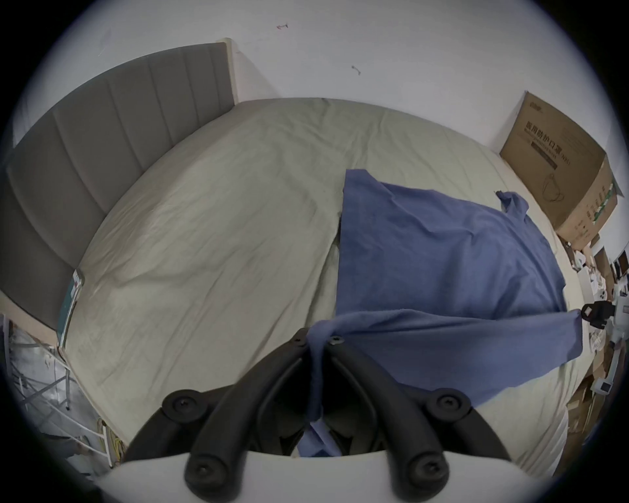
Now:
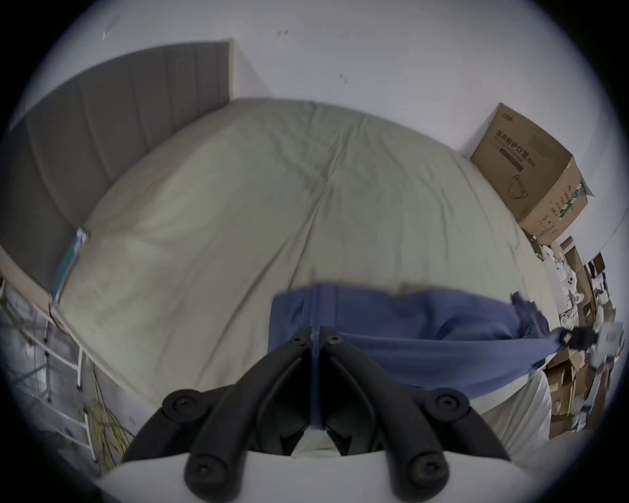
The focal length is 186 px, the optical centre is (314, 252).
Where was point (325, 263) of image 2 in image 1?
hidden
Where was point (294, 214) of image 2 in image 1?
[296, 261]
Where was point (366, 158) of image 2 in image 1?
[391, 164]
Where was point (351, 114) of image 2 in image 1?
[369, 109]
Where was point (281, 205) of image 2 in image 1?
[279, 248]
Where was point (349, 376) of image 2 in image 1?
on the gripper
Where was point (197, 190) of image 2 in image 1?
[181, 226]
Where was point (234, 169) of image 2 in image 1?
[225, 193]
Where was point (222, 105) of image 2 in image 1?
[225, 110]
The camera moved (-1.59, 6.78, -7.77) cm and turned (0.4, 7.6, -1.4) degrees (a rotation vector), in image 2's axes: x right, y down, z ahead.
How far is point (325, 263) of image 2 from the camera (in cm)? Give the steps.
In image 1: hidden, so can't triangulate
Estimated depth ≈ 23.7 cm
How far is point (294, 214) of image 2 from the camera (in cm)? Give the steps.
In image 1: (296, 261)
Lens distortion: small
Without the rotation = (296, 261) rotated by (-0.4, -7.6, 1.4) degrees = (270, 262)
Shift in y = 262 - 214 = 48 px
Pixels from centre = 262 - 252 = 10 px
Depth = (focal length · move down - pixels from centre · move ahead) / shift = (186 · 6.78 - 10 · (-7.77)) / 48 = (1261.08 - (-77.7)) / 48 = 1338.78 / 48 = 27.9 cm
